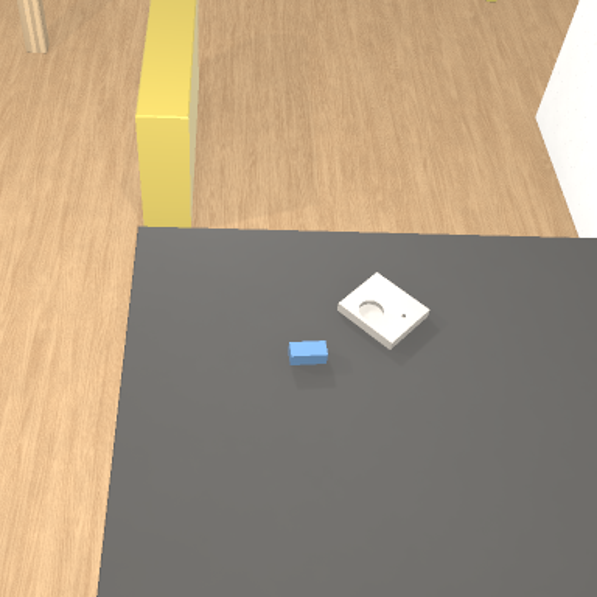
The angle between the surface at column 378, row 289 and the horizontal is 0°.
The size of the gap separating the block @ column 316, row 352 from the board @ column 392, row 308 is 3 in.
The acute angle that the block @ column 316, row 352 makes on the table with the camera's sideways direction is 7°.
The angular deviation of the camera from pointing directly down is 40°.
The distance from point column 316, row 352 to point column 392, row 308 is 6 in.
